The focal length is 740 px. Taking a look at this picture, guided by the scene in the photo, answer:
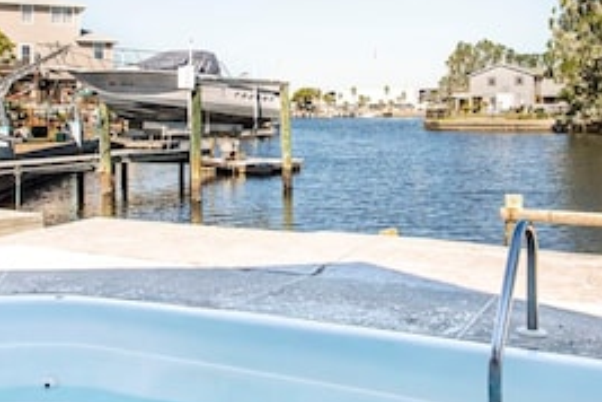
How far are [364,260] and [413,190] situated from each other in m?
17.4

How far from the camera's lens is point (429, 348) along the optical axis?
3.77 meters

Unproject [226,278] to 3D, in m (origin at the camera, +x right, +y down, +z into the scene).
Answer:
(-0.54, 0.56, 5.69)

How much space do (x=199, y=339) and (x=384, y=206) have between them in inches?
627

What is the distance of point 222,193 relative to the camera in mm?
23450

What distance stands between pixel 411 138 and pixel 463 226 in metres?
39.1

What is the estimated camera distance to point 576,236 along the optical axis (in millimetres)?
14218

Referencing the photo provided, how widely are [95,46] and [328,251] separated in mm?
44339

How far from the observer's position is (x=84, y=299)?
4.90 m

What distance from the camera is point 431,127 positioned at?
67.5m

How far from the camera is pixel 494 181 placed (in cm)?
2501

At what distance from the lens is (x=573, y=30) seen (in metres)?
47.9

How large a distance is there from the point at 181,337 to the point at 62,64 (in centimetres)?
3465

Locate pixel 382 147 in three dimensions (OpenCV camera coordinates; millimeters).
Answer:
(4940, -3256, 43912)

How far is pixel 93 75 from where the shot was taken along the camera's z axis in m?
24.2

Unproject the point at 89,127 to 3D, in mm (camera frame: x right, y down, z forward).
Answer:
(-11537, -4171, 41355)

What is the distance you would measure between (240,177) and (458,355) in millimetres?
23203

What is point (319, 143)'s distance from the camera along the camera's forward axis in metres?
49.9
